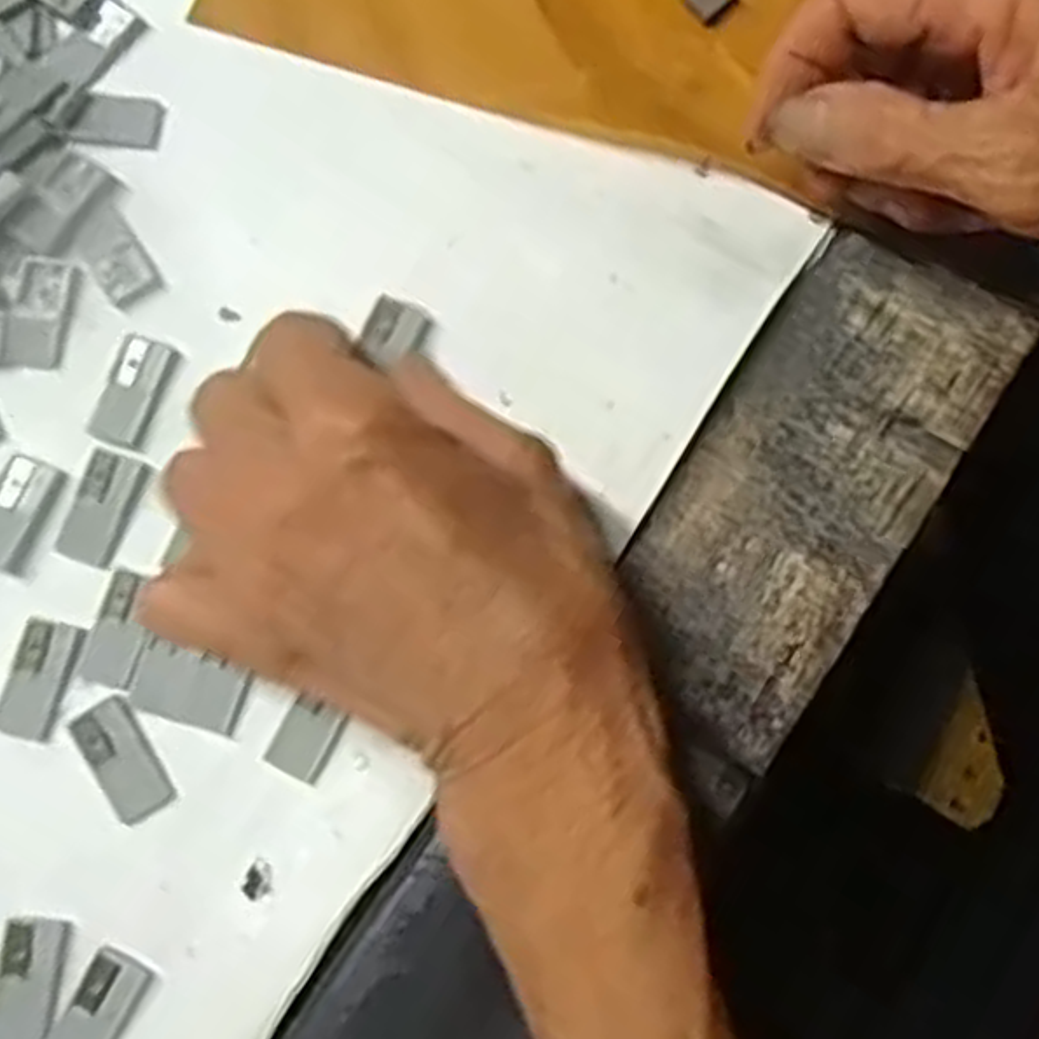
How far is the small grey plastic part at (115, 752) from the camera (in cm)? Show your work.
Endpoints: (90, 706), (154, 815)
Actual span ≈ 3.0 cm
Span in pixels = √((154 − 90)² + (815 − 706)²) = 126 px
Focal length ≈ 1220 px
Distance from the camera = focal length × actual span ÷ span in pixels = 1220 × 3.0 ÷ 126 = 29.0 cm
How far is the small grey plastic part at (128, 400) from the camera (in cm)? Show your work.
Endpoints: (155, 340), (109, 445)
Actual span ≈ 2.9 cm
Span in pixels = √((155 − 109)² + (445 − 340)²) = 115 px
Distance from the camera = focal length × actual span ÷ span in pixels = 1220 × 2.9 ÷ 115 = 30.8 cm
